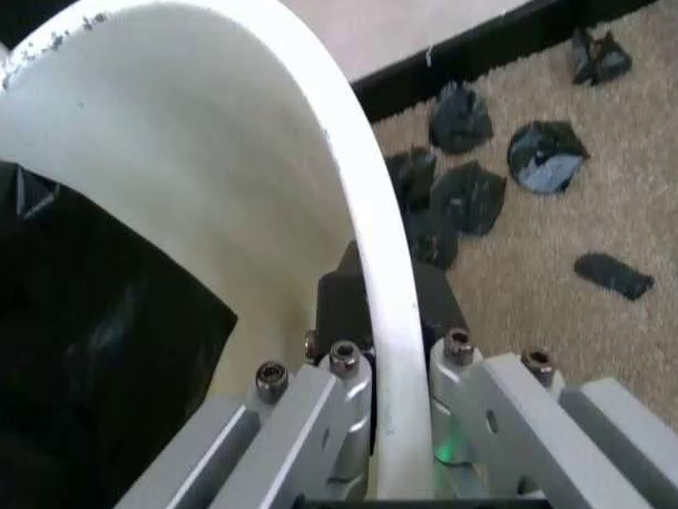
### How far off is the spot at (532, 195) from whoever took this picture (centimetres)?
Somewhere near 36.5 centimetres.

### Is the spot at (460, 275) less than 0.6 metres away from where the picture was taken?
yes

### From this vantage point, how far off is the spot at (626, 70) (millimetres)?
Close to 372 millimetres.

